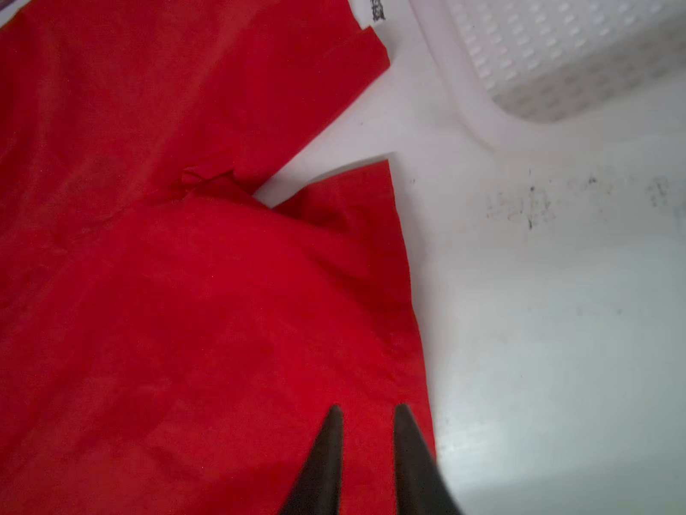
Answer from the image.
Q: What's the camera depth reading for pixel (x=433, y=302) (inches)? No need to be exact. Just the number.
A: 8
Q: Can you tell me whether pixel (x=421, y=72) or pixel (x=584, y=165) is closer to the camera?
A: pixel (x=584, y=165)
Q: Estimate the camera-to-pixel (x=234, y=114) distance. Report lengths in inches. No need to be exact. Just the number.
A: 10
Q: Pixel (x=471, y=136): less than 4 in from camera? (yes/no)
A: no
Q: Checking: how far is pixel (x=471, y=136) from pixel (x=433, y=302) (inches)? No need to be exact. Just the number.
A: 5
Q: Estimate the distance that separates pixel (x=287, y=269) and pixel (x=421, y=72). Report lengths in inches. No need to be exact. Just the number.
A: 7
